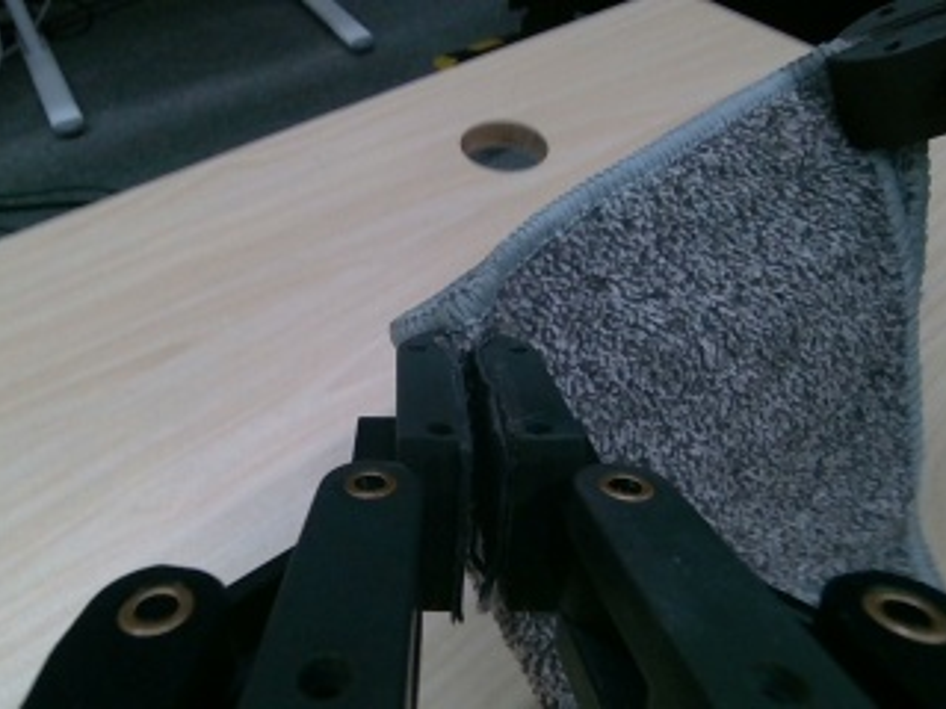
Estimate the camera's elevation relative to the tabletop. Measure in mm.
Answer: 217 mm
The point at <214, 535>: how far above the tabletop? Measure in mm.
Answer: 0 mm
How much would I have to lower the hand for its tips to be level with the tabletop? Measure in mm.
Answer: 124 mm
